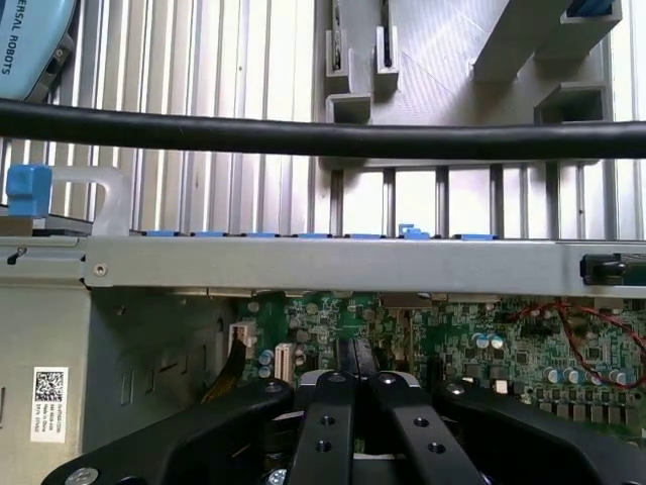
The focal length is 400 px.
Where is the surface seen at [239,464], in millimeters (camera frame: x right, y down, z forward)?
(-20, 54, 97)

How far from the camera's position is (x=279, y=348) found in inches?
10.47

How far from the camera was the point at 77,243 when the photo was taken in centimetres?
13.8

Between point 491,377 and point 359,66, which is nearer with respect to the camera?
point 491,377

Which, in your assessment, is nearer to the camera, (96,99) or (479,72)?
(479,72)

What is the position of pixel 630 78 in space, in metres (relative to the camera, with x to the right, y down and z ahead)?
(0.228, -0.125, 0.291)

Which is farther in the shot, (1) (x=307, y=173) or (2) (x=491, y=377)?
(1) (x=307, y=173)

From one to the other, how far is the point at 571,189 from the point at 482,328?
12.5 cm

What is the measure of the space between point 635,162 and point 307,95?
0.25 m

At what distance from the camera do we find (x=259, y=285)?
129mm

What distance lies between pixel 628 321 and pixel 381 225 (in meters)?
0.17

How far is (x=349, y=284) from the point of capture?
0.414 ft

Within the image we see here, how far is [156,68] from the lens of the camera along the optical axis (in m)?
0.32

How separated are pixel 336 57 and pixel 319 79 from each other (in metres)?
0.03

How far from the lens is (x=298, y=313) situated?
0.921 feet

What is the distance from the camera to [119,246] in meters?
0.13

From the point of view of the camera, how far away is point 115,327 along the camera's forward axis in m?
0.15

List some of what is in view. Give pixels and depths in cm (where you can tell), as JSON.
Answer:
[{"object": "slatted worktop", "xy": [203, 70], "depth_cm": 31.8}, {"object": "green motherboard", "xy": [485, 345], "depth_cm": 25.7}, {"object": "white connector", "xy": [285, 364], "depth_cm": 26.5}, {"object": "thick black cable", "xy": [323, 141]}]
